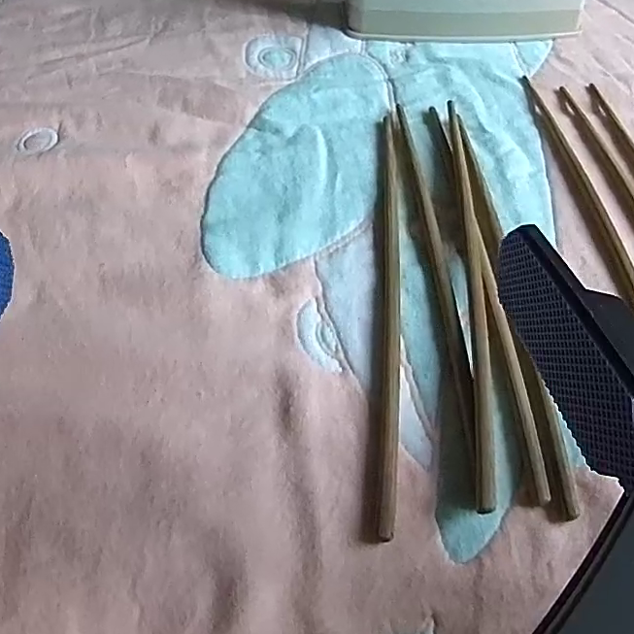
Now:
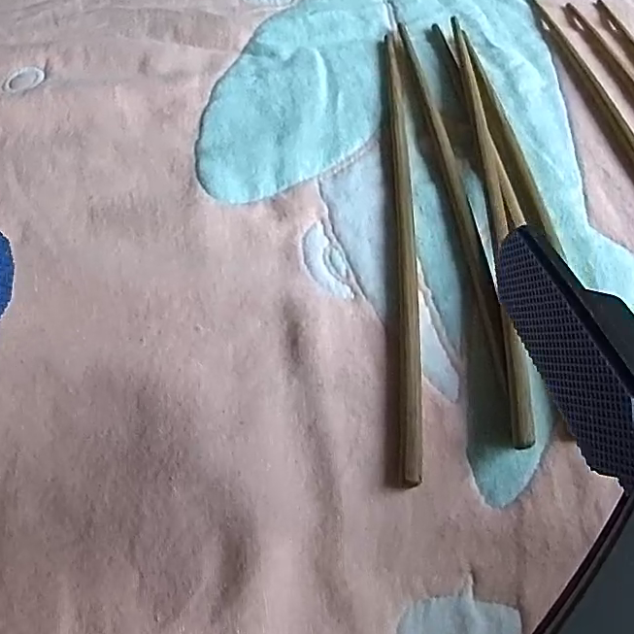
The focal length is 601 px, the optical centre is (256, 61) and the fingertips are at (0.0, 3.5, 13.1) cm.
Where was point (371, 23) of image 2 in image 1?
[371, 103]
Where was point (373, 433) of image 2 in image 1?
[352, 493]
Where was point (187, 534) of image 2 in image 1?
[184, 575]
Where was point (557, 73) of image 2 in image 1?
[545, 159]
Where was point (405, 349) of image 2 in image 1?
[385, 419]
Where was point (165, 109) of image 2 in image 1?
[173, 181]
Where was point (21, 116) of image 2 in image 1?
[36, 179]
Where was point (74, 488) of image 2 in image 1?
[83, 533]
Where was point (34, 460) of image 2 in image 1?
[47, 507]
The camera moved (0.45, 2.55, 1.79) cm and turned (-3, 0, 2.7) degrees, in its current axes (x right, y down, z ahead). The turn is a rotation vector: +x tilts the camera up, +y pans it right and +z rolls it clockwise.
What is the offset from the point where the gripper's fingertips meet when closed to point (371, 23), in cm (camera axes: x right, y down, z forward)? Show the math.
Match in image 1: (371, 103)
Lens distortion: small
Without the rotation = (371, 103) rotated by (3, 0, -2.7) degrees = (372, 66)
Shift in y = 66 − 23 = 43 px
Pixels from centre = 66 − 61 = 5 px
Depth = (focal length × move down − pixels from centre × move ahead) / shift = (601 × 2.55 − 5 × 1.79) / 43 = (1532.55 − 8.95) / 43 = 1523.6 / 43 = 35.4 cm
Right of the camera ≈ 6.9 cm
Down from the camera ≈ -2.3 cm
Offset = (right, down, depth) − fingertips = (6.9, -2.3, 35.4) − (0.0, 3.5, 13.1) = (6.9, -5.8, 22.3) cm
Is that point where the fingertips would close? no
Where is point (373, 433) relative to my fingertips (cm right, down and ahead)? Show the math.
Match in image 1: (352, 493)
Lens distortion: too large to triangulate
Depth ≈ 16.3 cm
Right of the camera ≈ 3.8 cm
Down from the camera ≈ 11.9 cm
Offset = (right, down, depth) − fingertips = (3.8, 11.9, 16.3) − (0.0, 3.5, 13.1) = (3.8, 8.4, 3.2) cm
Is that point where the fingertips would close? no
